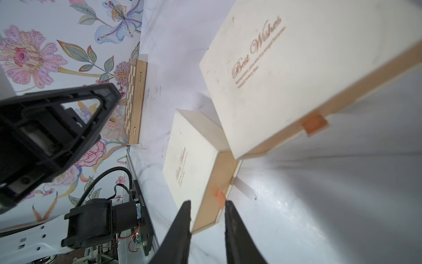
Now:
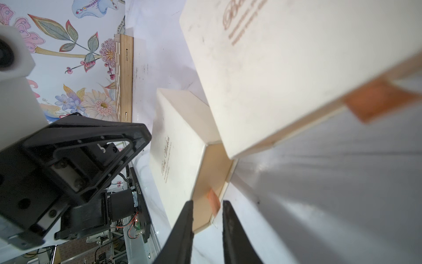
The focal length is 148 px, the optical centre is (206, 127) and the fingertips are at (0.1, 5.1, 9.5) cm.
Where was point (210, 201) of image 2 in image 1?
[218, 199]
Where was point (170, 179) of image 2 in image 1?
[185, 182]
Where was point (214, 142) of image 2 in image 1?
[224, 150]
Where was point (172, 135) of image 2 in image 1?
[188, 145]
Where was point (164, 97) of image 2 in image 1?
[182, 116]
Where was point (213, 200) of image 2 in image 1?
[221, 198]
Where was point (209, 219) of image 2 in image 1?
[215, 218]
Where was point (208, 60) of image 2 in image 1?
[221, 95]
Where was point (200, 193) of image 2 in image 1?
[210, 192]
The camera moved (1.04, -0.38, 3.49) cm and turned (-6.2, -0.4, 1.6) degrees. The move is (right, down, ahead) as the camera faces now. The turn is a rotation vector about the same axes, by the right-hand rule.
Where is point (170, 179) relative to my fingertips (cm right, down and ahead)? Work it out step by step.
In image 1: (185, 182)
Lens distortion: small
Corrected for the turn = (185, 182) rotated by (6.2, 0.4, -1.6) degrees = (188, 165)
Disparity in x = 188 − 170 = 18 px
Pixels from centre = 188 − 206 = -18 px
Depth = (focal length × move right − pixels from centre × move ahead) / disparity = (148 × 1.04 − (-18) × 3.49) / 18 = (153.92 − (-62.82)) / 18 = 216.74 / 18 = 12.0 cm
Right of the camera ≈ -2.9 cm
Down from the camera ≈ 4.0 cm
From the fingertips = (right, down, depth) − fingertips = (-2.9, 4.0, 12.0) − (0.1, 5.1, 9.5) = (-3.0, -1.1, 2.5) cm
Between the fingers? no
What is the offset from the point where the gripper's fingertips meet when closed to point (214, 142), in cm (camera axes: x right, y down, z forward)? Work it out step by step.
In image 1: (224, 150)
Lens distortion: small, but non-square pixels can throw off triangulation
Depth by eye ≈ 8.3 cm
Right of the camera = (x − centre x) × depth / focal length = (214 − 206) × 8.3 / 148 = 0.4 cm
Down from the camera = (y − centre y) × depth / focal length = (142 − 127) × 8.3 / 148 = 0.8 cm
From the fingertips = (right, down, depth) − fingertips = (0.4, 0.8, 8.3) − (0.1, 5.1, 9.5) = (0.3, -4.3, -1.2) cm
Between the fingers? no
